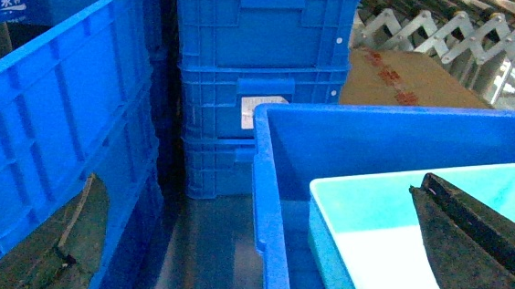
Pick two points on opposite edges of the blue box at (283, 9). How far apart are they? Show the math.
Physical size ≈ 29.4 cm
Endpoints: (178, 5), (354, 13)
Apparent size = √((354 − 178)² + (13 − 5)²) = 176 px
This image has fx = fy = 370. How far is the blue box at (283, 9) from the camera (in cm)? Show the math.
Distance from the camera = focal length × physical size ÷ apparent size = 370 × 29.4 ÷ 176 = 61.8 cm
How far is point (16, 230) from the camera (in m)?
0.305
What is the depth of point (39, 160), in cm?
33.2
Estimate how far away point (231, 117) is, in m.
0.707
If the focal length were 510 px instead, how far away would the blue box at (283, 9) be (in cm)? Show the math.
Distance from the camera = focal length × physical size ÷ apparent size = 510 × 29.4 ÷ 176 = 85.2 cm
